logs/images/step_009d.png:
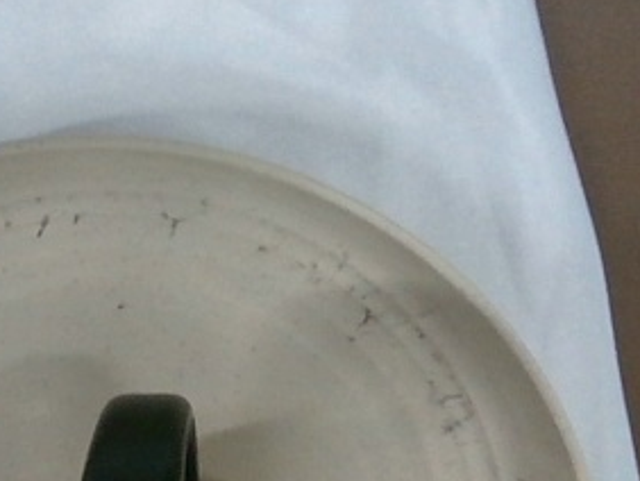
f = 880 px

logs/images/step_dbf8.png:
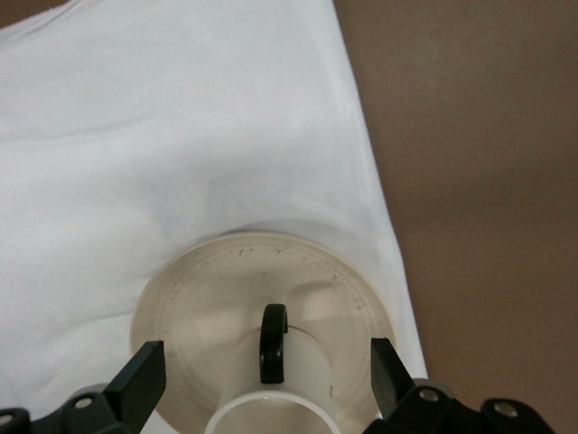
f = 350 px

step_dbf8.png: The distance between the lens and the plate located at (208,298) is 303 mm.
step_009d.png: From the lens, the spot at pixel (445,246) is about 220 mm away.
